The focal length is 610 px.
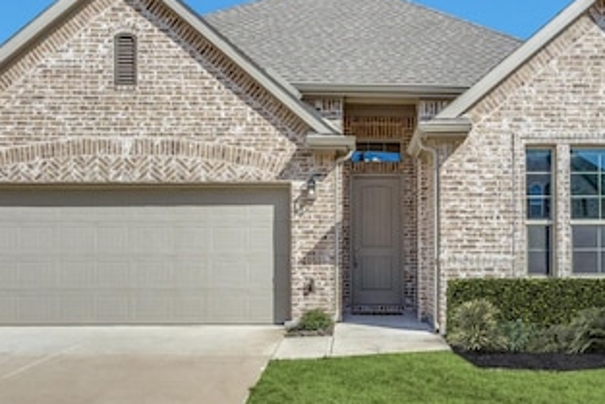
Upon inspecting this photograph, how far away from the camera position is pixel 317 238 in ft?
37.5

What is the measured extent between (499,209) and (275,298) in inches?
178

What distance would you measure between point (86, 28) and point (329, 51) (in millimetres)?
4915

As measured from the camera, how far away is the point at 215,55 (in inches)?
468

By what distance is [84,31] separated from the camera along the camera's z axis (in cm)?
1224

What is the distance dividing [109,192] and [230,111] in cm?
285

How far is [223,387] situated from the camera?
6759mm

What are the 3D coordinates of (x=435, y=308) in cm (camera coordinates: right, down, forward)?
(235, 186, 1040)

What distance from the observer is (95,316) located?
1198cm

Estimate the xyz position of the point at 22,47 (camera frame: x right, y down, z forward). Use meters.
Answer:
(-5.13, -2.82, 12.16)

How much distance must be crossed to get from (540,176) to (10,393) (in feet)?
28.0

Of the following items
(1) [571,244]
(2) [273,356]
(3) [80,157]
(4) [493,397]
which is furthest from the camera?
(3) [80,157]

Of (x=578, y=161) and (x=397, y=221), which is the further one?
(x=397, y=221)

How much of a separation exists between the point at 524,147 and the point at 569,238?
5.73ft

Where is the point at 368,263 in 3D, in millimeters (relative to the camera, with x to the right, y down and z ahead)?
(1444, 1341, 13003)

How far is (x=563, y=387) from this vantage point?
625 centimetres

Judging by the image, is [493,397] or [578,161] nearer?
[493,397]

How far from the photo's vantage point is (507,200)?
1028 cm

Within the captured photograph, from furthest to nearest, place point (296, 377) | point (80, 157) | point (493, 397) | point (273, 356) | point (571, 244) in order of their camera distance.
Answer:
point (80, 157)
point (571, 244)
point (273, 356)
point (296, 377)
point (493, 397)

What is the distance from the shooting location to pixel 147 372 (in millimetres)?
7657

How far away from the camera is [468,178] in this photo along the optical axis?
10.3 meters

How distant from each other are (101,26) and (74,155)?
250cm
